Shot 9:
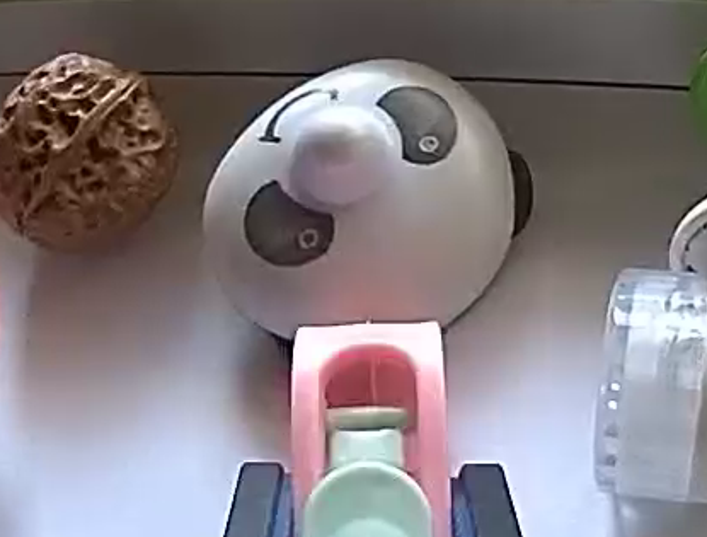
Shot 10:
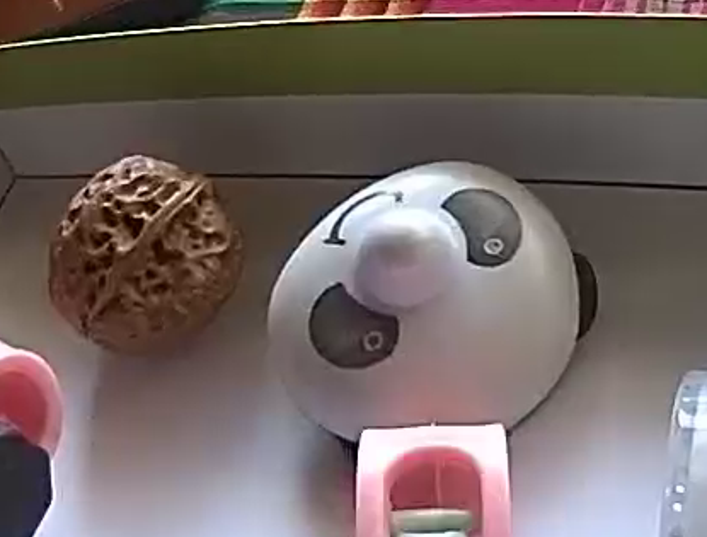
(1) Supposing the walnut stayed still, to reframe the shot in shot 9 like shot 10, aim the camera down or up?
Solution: up
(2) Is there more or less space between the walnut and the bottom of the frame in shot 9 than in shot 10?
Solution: more
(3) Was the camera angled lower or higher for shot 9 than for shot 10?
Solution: lower
